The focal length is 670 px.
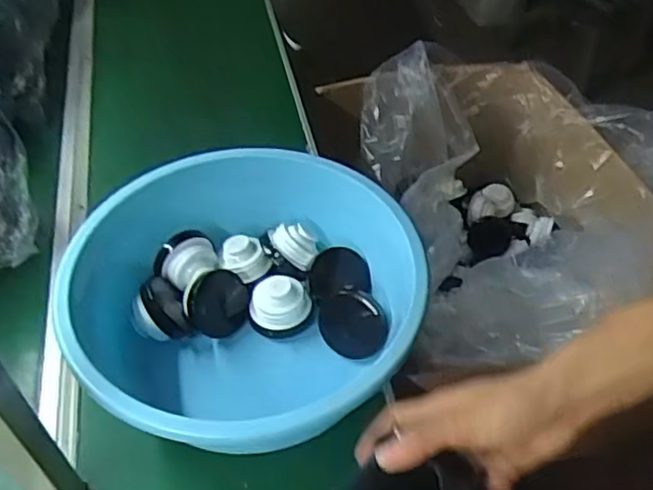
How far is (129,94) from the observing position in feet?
3.954

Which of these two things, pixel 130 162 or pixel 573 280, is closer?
pixel 573 280

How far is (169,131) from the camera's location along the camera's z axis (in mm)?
1239

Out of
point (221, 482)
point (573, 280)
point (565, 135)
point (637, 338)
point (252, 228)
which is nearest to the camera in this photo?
point (637, 338)

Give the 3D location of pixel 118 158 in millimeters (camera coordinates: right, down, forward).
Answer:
(-383, -160, 1245)

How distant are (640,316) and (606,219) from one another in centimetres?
57.2

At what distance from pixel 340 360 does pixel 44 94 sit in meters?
0.648

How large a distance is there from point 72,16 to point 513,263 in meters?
0.954

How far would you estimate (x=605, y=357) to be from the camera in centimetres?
43.6

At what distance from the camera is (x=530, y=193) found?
1.219 m

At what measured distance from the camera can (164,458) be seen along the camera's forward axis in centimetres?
67.2

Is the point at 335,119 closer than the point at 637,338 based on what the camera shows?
No

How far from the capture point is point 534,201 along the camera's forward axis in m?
1.222

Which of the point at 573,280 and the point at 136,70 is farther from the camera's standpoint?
the point at 136,70

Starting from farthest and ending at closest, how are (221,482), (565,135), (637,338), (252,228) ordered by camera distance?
1. (565,135)
2. (252,228)
3. (221,482)
4. (637,338)

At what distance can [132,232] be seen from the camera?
753mm

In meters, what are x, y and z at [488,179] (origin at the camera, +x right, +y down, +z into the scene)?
(0.305, -0.124, 1.275)

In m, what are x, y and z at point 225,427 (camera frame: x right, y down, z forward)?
(-0.085, 0.154, 0.568)

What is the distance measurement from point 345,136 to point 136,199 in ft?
1.979

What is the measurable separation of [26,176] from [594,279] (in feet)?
2.215

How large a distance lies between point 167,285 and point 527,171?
2.300 ft

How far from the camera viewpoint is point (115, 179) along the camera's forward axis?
124.5cm

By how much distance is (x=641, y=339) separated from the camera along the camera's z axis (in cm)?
43.0
